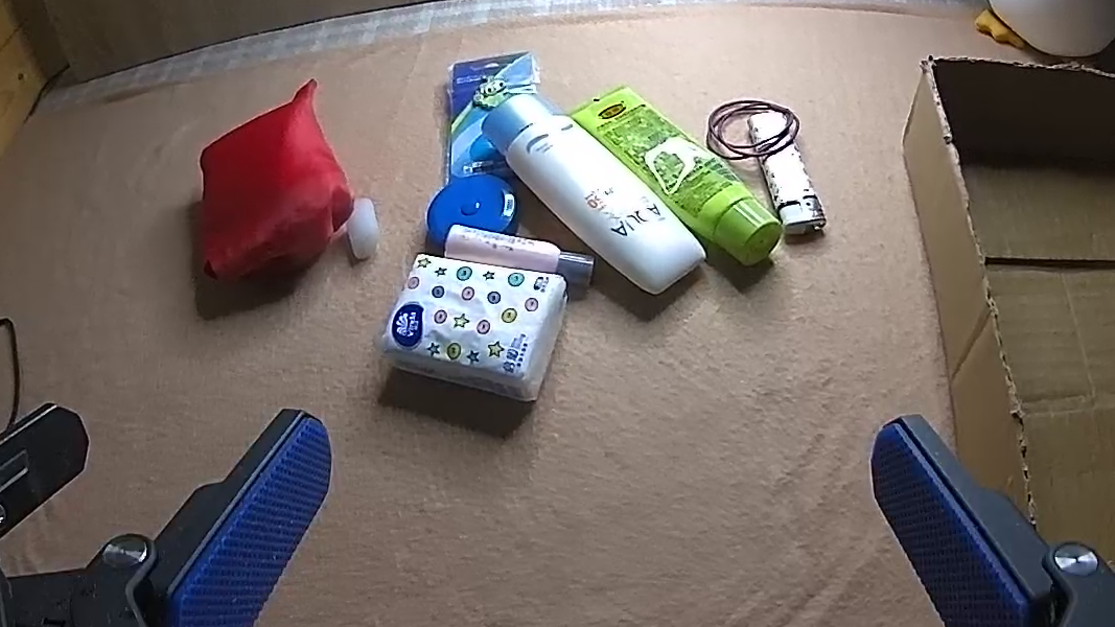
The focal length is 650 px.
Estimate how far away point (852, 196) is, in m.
0.333
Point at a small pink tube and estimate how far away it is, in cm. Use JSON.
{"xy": [517, 251], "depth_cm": 30.9}
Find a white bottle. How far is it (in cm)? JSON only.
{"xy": [596, 191], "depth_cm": 31.9}
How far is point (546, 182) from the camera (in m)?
0.330
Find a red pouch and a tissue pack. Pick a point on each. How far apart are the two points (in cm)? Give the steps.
Red pouch: at (266, 186), depth ~ 33.1 cm
Tissue pack: at (475, 327), depth ~ 27.8 cm
Offset across the image ~ 15.0 cm
Depth offset = 33.1 - 27.8 = 5.3 cm
Straight-line distance = sqrt(offset across the image**2 + depth offset**2) = sqrt(15.0**2 + 5.3**2) = 15.9 cm
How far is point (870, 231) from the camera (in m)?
0.318
